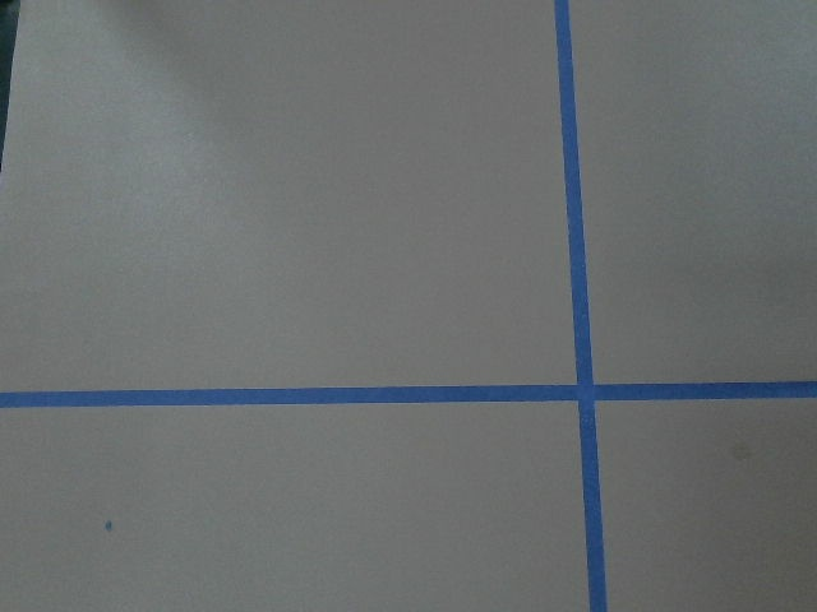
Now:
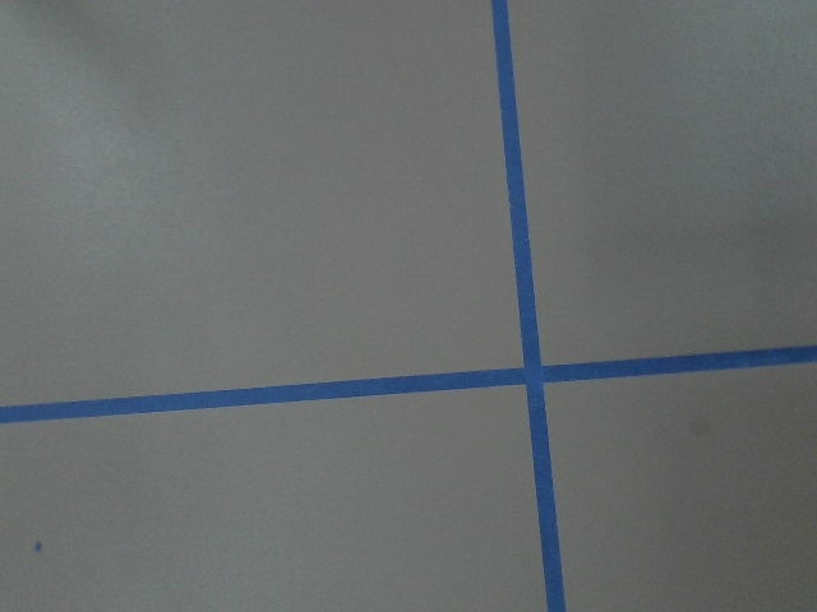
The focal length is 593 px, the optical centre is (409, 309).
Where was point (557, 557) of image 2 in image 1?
[601, 567]
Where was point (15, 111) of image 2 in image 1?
[116, 121]
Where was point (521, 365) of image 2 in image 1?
[574, 382]
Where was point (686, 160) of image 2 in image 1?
[736, 201]
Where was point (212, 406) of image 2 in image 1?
[281, 403]
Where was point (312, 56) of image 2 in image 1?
[392, 88]
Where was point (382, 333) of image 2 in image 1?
[444, 345]
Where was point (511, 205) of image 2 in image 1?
[570, 234]
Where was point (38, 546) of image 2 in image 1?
[109, 525]
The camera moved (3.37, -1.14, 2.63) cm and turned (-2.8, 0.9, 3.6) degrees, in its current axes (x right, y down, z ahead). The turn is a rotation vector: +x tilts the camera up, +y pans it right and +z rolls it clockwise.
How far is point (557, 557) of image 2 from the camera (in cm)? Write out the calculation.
In image 1: (601, 567)
Lens distortion: small
With the camera's turn undone = (601, 567) rotated by (2.8, -0.9, -3.6) degrees = (602, 520)
Disparity in x = 602 - 557 = 45 px
Pixels from centre = 602 - 409 = 193 px
Depth = (focal length · move right - pixels from centre · move ahead) / disparity = (593 · 3.37 - 193 · 2.63) / 45 = (1998.41 - 507.59) / 45 = 1490.82 / 45 = 33.1 cm
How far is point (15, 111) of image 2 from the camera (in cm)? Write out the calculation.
In image 1: (116, 121)
Lens distortion: small
With the camera's turn undone = (116, 121) rotated by (2.8, -0.9, -3.6) degrees = (87, 107)
Disparity in x = 87 - 15 = 72 px
Pixels from centre = 87 - 409 = -322 px
Depth = (focal length · move right - pixels from centre · move ahead) / disparity = (593 · 3.37 - (-322) · 2.63) / 72 = (1998.41 - (-846.86)) / 72 = 2845.27 / 72 = 39.5 cm
